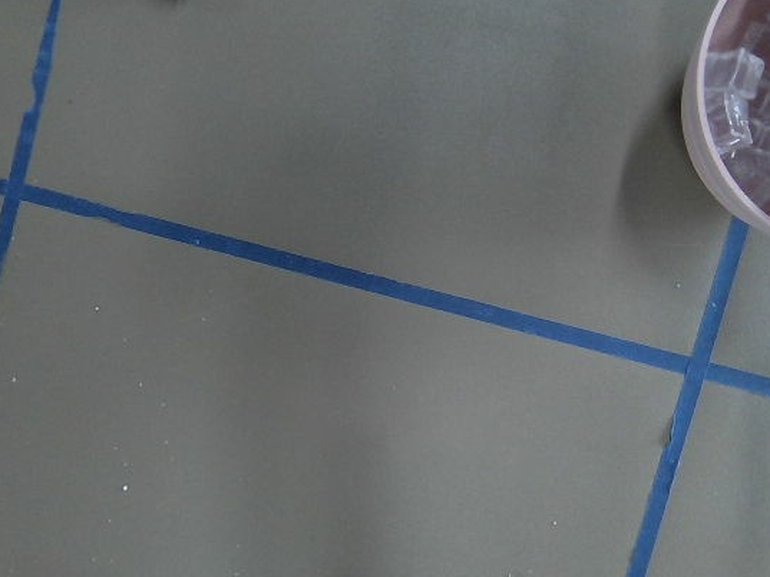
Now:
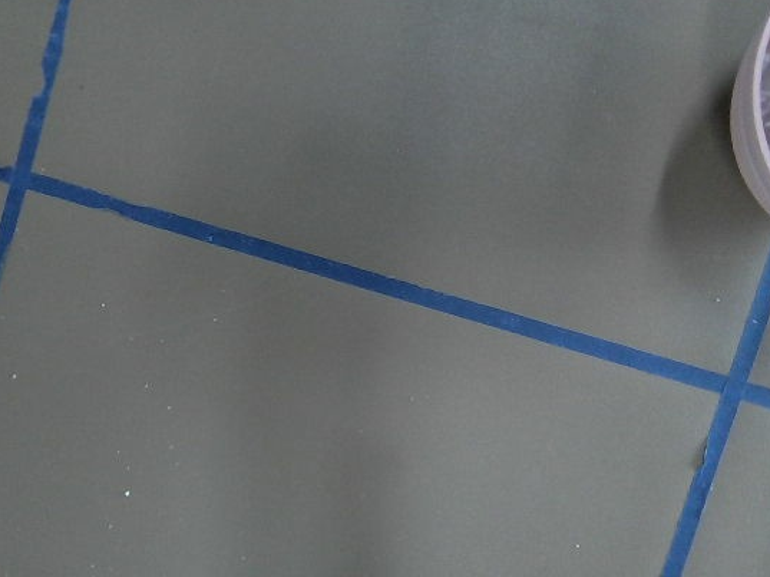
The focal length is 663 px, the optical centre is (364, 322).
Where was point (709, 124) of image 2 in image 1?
[664, 120]
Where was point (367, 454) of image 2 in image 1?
[353, 442]
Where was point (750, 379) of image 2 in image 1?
[712, 359]
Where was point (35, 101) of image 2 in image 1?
[26, 116]
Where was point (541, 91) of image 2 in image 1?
[506, 93]
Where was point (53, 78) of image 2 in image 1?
[43, 93]
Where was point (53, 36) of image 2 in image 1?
[42, 54]
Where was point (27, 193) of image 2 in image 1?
[21, 203]
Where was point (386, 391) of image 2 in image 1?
[369, 381]
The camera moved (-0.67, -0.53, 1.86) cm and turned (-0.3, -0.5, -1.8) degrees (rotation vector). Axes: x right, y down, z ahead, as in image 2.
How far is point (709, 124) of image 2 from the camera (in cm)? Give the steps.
In image 1: (664, 120)
Lens distortion: small
Without the rotation = (664, 120) rotated by (0.3, 0.5, 1.8) degrees = (678, 125)
Parallax in x = 678 - 709 = -31 px
Pixels from centre = 678 - 364 = 314 px
Depth = (focal length × move right - pixels from centre × move ahead) / parallax = (663 × (-0.67) - 314 × 1.86) / (-31) = (-444.21 - 584.04) / (-31) = -1028.25 / (-31) = 33.2 cm
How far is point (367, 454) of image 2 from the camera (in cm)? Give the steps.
In image 1: (353, 442)
Lens distortion: small
Without the rotation = (353, 442) rotated by (0.3, 0.5, 1.8) degrees = (355, 438)
Parallax in y = 438 - 454 = -16 px
Pixels from centre = 438 - 322 = 116 px
Depth = (focal length × move down - pixels from centre × move ahead) / parallax = (663 × (-0.53) - 116 × 1.86) / (-16) = (-351.39 - 215.76) / (-16) = -567.15 / (-16) = 35.4 cm
